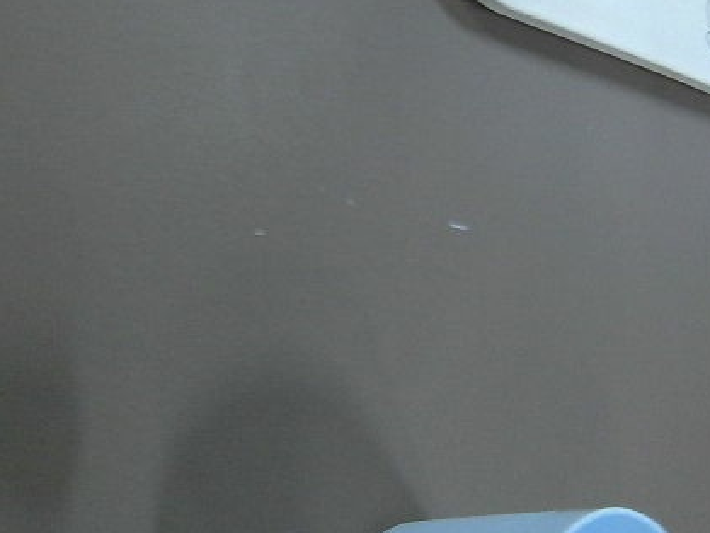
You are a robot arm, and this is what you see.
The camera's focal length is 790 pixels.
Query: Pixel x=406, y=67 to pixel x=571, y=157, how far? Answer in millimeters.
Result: 99
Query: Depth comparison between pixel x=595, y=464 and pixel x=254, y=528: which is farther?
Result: pixel x=595, y=464
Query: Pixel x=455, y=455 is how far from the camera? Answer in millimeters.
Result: 285
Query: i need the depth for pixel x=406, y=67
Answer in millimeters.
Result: 300
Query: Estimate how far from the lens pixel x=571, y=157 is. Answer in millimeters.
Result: 354
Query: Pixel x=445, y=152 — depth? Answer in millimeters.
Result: 306
